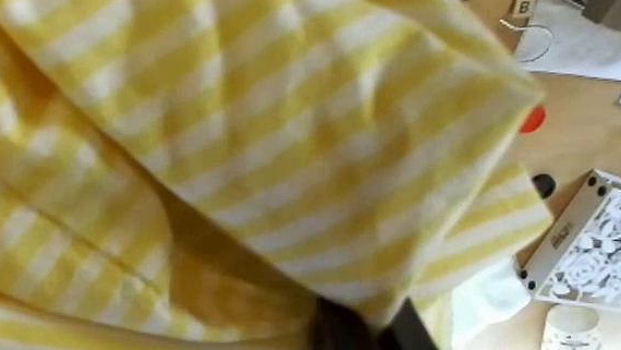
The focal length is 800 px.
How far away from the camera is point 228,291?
0.517ft

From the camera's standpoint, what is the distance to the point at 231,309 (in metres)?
0.156

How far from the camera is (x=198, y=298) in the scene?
0.509 feet

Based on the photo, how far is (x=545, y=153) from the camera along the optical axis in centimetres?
88.0

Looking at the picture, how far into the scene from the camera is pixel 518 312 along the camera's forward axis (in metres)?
0.978

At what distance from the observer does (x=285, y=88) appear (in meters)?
0.146

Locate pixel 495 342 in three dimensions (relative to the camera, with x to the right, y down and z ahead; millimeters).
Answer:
(230, 213, 1021)

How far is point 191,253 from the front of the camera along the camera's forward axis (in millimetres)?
158

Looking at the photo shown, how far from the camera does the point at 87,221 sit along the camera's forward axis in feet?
0.483

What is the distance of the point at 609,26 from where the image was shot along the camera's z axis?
30.26 inches

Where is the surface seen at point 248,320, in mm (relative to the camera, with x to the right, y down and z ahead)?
(-12, 29, 155)

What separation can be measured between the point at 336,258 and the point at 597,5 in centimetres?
68.5

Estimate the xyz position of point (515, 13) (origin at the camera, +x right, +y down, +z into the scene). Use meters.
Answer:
(0.183, -0.144, 0.764)

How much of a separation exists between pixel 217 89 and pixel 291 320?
48 mm
